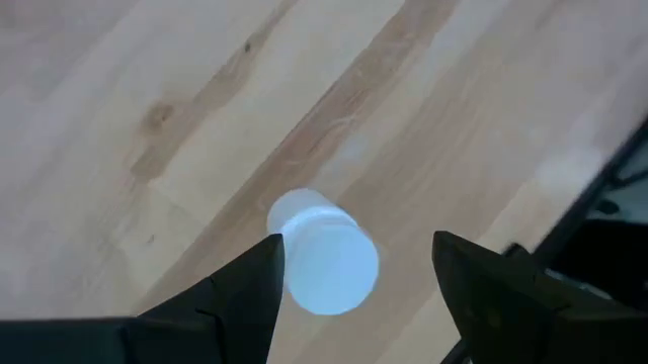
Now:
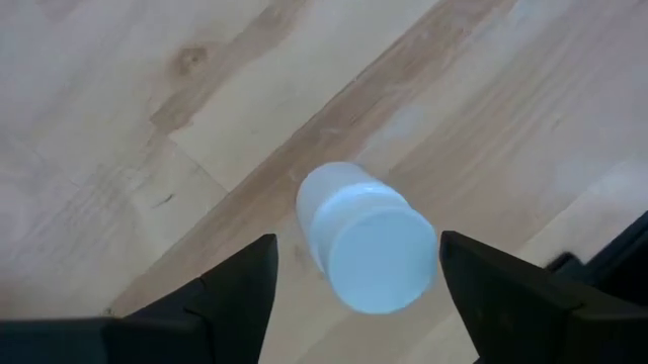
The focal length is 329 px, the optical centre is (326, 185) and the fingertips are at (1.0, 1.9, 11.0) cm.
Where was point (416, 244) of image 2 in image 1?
[361, 254]
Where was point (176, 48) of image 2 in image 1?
[148, 108]
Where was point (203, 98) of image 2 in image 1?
[174, 148]
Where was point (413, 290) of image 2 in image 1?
[360, 292]
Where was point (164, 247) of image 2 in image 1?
[152, 281]
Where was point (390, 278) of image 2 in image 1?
[339, 281]
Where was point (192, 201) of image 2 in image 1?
[173, 238]
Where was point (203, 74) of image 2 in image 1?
[172, 127]
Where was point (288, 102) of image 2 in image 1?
[249, 143]
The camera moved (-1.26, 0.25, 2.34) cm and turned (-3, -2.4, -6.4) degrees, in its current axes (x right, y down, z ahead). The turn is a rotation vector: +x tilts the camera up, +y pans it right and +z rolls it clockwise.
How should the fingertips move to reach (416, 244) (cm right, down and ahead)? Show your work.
Match in image 1: (361, 254)
Lens distortion: small
Without the rotation = (361, 254) rotated by (3, 2.4, 6.4) degrees = (368, 241)
Disparity in x = 368 - 416 = -48 px
Pixels from centre = 368 - 326 = 42 px
Depth = (focal length * move right - pixels from centre * move ahead) / disparity = (329 * (-1.26) - 42 * 2.34) / (-48) = (-414.54 - 98.28) / (-48) = -512.82 / (-48) = 10.7 cm
Right of the camera = (x - centre x) * depth / focal length = (416 - 326) * 10.7 / 329 = 2.9 cm
Down from the camera = (y - centre y) * depth / focal length = (244 - 185) * 10.7 / 329 = 1.9 cm
From the fingertips = (right, down, depth) - fingertips = (2.9, 1.9, 10.7) - (1.0, 1.9, 11.0) = (1.9, 0.0, -0.3) cm
Between the fingers? yes
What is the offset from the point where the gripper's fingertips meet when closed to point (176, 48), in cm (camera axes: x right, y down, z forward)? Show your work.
Match in image 1: (148, 108)
Lens distortion: small
Without the rotation = (148, 108) rotated by (3, 2.4, 6.4) degrees = (173, 73)
Disparity in y = 73 - 48 = 25 px
Pixels from centre = 73 - 185 = -112 px
Depth = (focal length * move down - pixels from centre * move ahead) / disparity = (329 * 0.25 - (-112) * 2.34) / 25 = (82.25 - (-262.08)) / 25 = 344.33 / 25 = 13.8 cm
Right of the camera = (x - centre x) * depth / focal length = (176 - 326) * 13.8 / 329 = -6.3 cm
Down from the camera = (y - centre y) * depth / focal length = (48 - 185) * 13.8 / 329 = -5.7 cm
From the fingertips = (right, down, depth) - fingertips = (-6.3, -5.7, 13.8) - (1.0, 1.9, 11.0) = (-7.3, -7.6, 2.8) cm
Between the fingers? no
